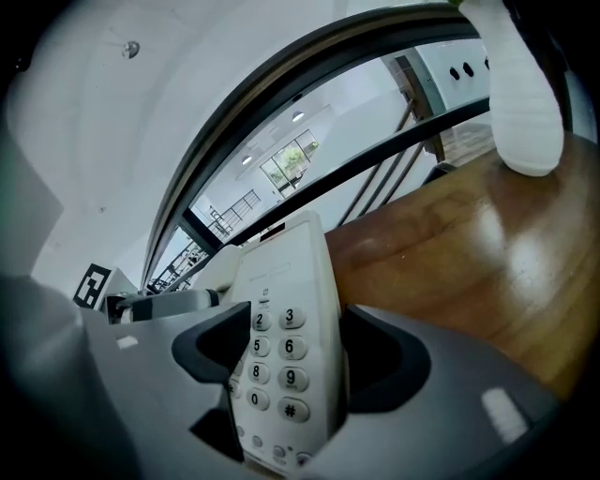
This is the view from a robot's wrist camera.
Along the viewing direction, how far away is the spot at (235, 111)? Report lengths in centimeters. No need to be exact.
22 centimetres.
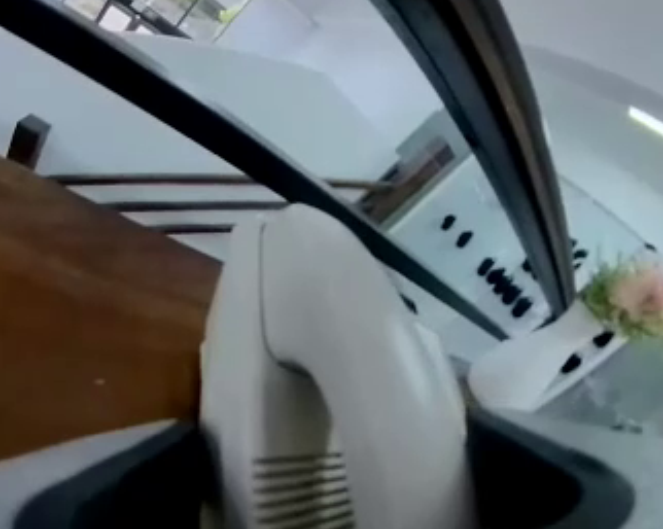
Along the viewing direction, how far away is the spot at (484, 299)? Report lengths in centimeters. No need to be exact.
407 centimetres.
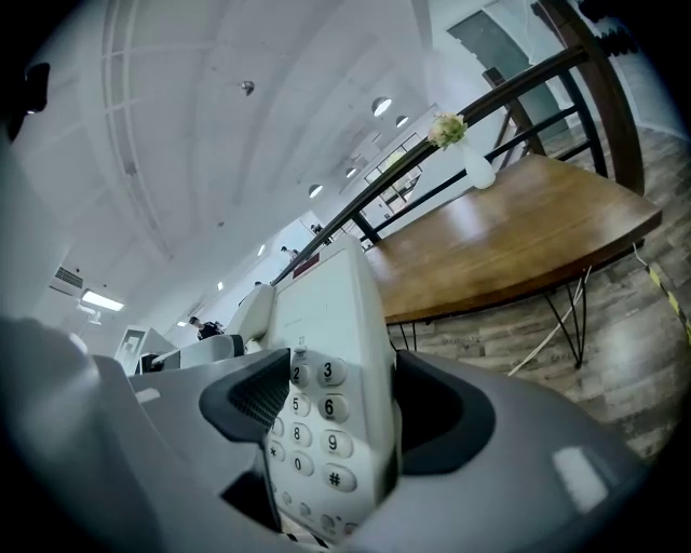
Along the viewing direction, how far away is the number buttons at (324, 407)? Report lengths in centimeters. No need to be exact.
7 centimetres.
